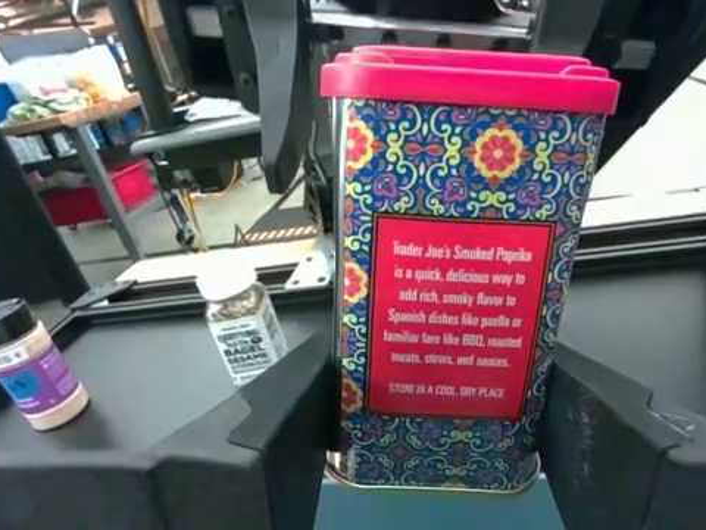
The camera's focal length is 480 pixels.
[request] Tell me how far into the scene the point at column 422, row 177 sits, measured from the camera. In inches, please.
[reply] Approximately 2.9 in.
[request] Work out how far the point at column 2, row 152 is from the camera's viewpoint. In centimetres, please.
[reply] I'd estimate 232.2 cm.
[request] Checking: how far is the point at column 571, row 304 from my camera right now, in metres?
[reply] Maybe 0.412 m.
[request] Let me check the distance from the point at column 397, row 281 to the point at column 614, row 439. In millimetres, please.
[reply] Somewhere around 39 mm.
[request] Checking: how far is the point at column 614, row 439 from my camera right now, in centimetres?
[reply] Estimated at 6.4 cm.
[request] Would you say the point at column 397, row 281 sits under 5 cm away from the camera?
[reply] no
